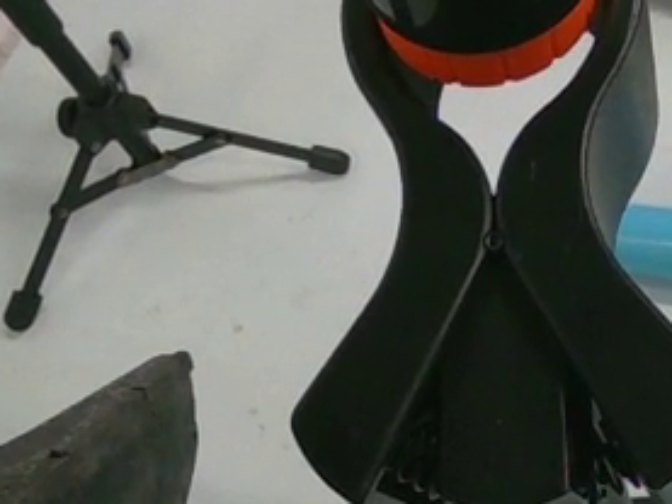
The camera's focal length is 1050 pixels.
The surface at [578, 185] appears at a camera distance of 0.131 m.
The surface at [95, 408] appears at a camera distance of 0.123 m.
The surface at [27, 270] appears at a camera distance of 0.605 m.
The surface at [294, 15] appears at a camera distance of 0.641 m.
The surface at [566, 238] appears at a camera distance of 0.129 m.
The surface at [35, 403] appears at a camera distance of 0.556 m.
